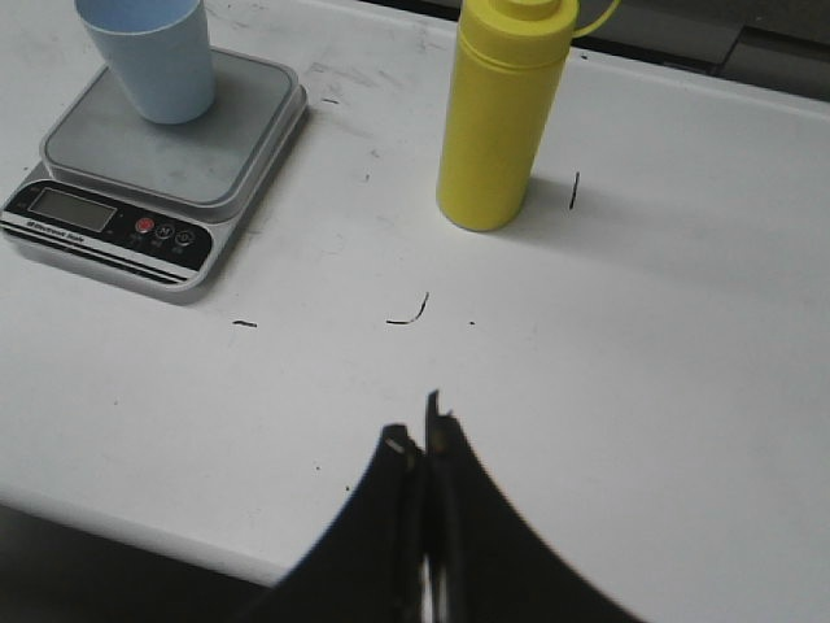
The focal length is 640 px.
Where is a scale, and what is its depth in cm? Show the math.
Position in the image: (136, 204)
Edges: (69, 108), (247, 216)
Size in pixels = √((247 − 69)² + (216 − 108)²) = 208 px
Physical size ≈ 14.8 cm
Distance = focal length × physical size / size in pixels = 640 × 14.8 / 208 = 45.5 cm
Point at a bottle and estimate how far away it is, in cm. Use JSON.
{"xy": [514, 42], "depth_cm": 32.1}
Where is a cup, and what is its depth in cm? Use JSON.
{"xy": [153, 44], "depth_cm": 37.7}
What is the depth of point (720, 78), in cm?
56.6
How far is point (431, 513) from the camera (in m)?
0.093
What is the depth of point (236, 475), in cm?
36.2
